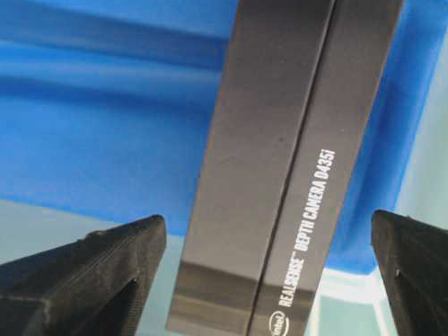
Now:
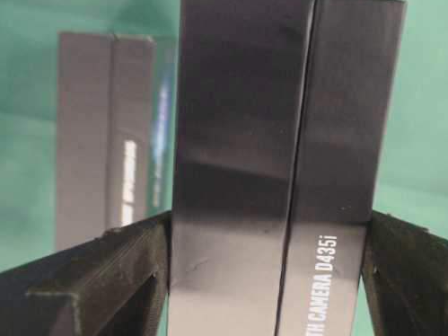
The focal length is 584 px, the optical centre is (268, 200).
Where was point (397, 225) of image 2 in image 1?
on the gripper
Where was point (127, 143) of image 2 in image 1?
out of view
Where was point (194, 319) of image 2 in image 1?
out of view
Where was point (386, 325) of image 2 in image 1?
on the gripper
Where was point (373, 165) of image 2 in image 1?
moved
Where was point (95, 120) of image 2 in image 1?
out of view
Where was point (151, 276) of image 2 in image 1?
on the gripper
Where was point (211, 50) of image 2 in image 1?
out of view
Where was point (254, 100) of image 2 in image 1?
out of view
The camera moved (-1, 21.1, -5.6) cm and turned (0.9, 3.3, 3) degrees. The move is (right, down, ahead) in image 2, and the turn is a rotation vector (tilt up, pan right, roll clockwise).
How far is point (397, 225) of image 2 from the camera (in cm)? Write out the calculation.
Same point in image 1: it moves with the camera, so can't triangulate
Depth by eye ~ 13.7 cm
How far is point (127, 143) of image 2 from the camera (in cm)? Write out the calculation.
Same point in image 1: out of view, so can't triangulate
Depth by eye ~ 34.4 cm
